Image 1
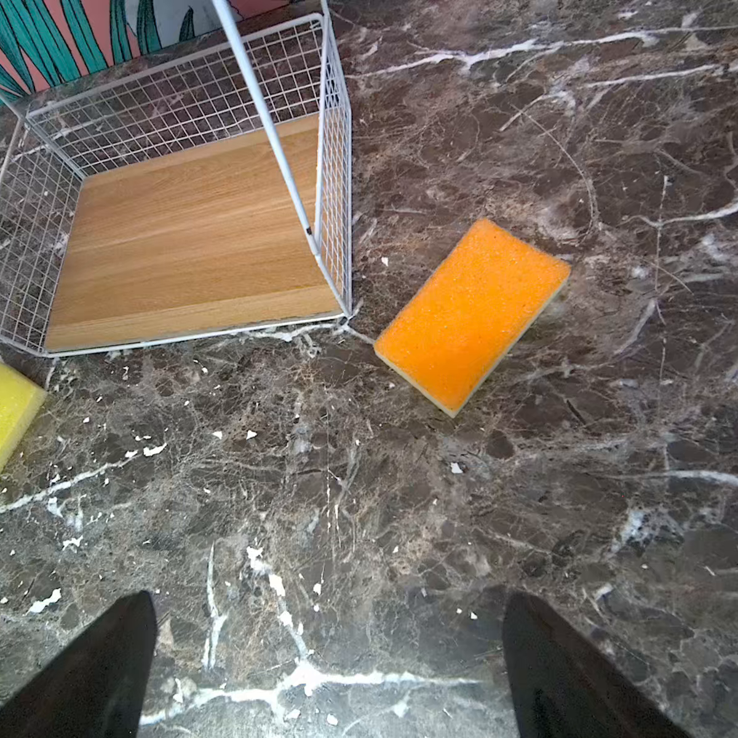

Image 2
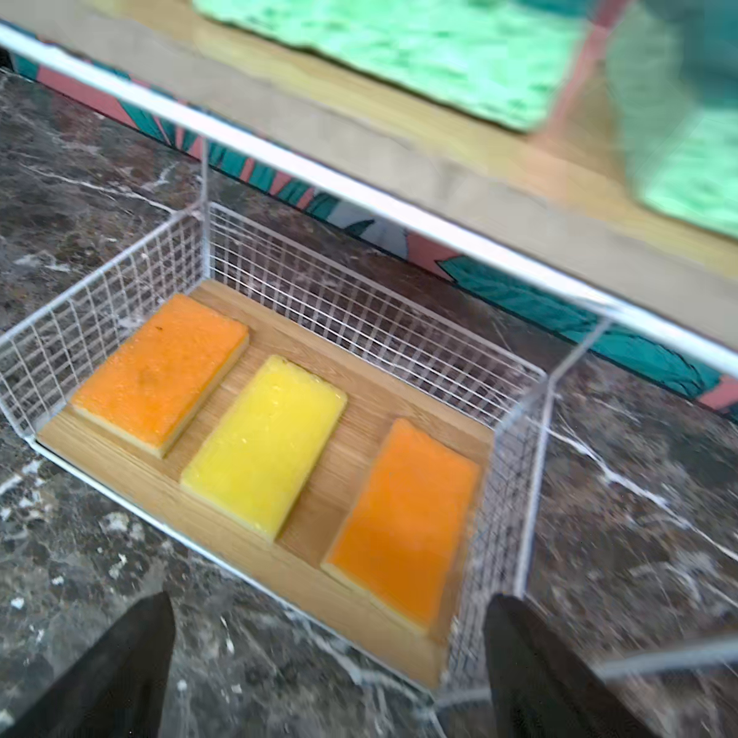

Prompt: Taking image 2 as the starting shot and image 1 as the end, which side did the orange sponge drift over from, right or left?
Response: Left.

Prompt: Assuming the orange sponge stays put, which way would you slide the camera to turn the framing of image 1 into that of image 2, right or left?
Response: Right.

